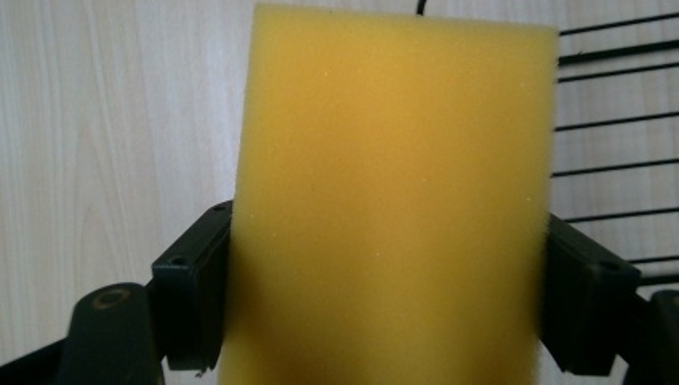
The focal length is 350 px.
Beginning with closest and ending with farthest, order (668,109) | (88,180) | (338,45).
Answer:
(338,45) < (668,109) < (88,180)

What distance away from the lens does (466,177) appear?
2.63 inches

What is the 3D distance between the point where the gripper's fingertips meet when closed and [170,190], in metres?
0.116

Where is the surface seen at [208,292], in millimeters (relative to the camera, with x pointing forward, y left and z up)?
(67, 25, -20)

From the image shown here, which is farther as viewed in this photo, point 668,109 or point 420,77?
point 668,109

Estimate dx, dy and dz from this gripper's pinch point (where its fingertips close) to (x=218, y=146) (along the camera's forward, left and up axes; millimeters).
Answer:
(64, 70, 30)

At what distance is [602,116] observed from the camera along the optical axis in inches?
6.38

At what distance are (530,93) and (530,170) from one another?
1.5 cm

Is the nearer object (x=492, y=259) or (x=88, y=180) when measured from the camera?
(x=492, y=259)

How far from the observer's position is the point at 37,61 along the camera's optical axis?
0.607 feet

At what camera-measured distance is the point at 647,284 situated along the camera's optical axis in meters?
0.161

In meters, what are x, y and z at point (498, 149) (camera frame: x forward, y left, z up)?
(0.067, -0.031, 0.008)

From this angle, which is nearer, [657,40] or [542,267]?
[542,267]

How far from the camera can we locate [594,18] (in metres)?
0.163

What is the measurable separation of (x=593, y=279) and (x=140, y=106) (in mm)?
200

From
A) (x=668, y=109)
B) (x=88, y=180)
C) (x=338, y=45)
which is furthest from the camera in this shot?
(x=88, y=180)

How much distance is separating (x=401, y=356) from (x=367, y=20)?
0.066m

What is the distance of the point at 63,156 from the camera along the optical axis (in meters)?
0.183

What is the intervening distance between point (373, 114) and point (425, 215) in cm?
2.2

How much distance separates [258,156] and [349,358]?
4.4 centimetres

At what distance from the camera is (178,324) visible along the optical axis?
0.211ft

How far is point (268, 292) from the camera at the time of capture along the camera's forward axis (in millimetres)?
70

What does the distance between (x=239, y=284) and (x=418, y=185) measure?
1.65 inches

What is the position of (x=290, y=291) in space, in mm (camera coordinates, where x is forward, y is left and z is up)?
(69, 10, -20)

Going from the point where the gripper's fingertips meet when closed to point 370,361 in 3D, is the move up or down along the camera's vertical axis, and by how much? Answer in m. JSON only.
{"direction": "down", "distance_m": 0.028}

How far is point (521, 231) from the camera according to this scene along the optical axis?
2.78 inches

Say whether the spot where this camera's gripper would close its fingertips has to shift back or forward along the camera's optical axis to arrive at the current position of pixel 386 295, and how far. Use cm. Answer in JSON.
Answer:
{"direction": "back", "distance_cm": 4.4}
